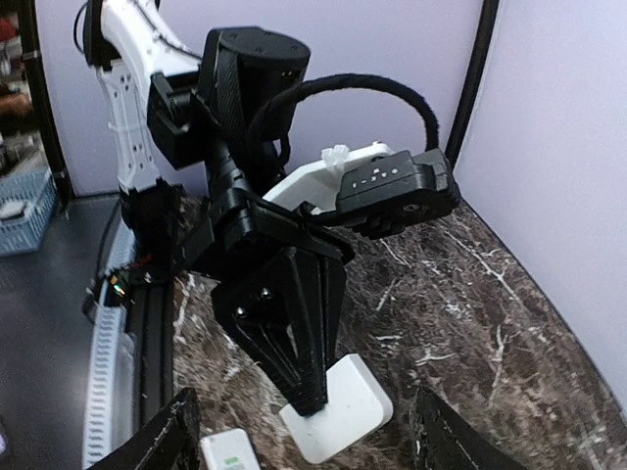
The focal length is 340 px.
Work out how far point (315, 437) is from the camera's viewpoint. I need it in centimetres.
14.4 cm
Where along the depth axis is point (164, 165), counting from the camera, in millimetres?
707 mm
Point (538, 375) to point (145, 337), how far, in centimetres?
63.1 cm
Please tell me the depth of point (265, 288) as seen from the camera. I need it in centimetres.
16.4 cm
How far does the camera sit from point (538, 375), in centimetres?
43.1 cm
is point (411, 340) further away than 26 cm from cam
yep
